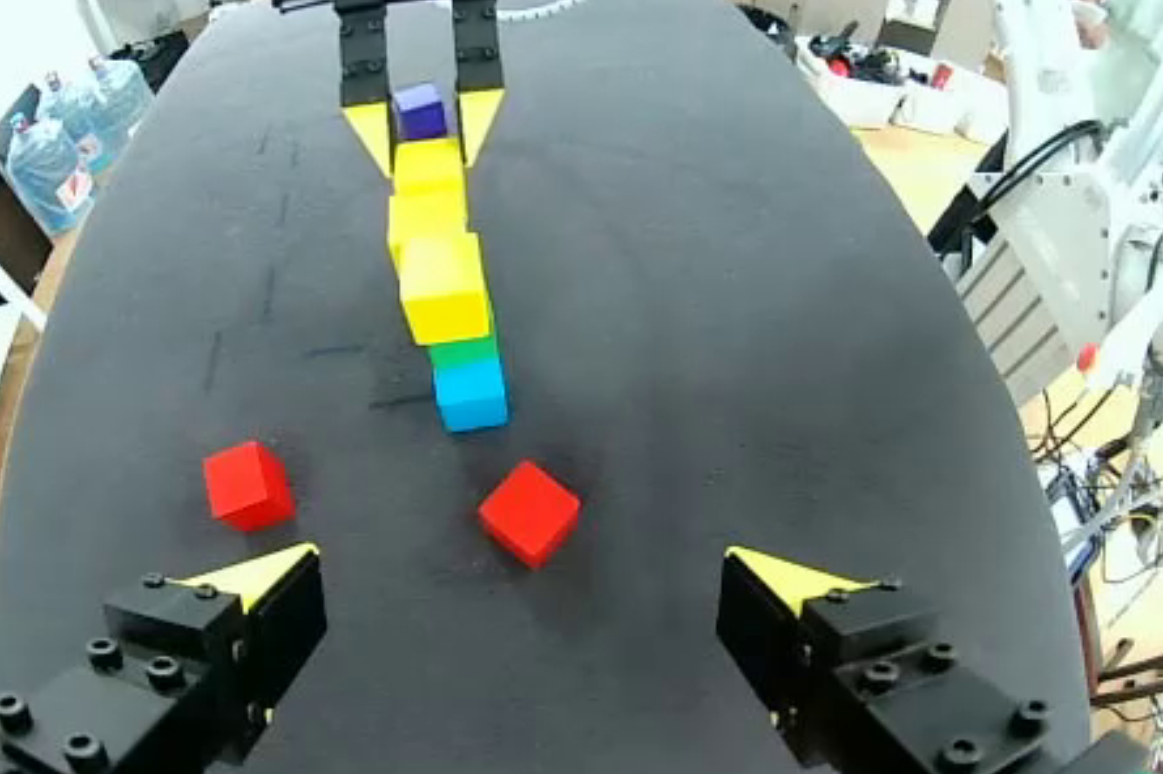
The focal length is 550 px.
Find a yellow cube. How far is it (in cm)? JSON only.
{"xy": [445, 291], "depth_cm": 19.6}
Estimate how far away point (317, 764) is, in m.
0.179
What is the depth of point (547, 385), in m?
0.277
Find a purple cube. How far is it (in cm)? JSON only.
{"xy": [422, 113], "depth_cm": 36.7}
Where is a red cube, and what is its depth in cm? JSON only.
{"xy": [531, 513], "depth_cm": 21.3}
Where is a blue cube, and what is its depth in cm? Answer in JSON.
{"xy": [469, 388], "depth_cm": 24.1}
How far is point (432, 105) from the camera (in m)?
0.365
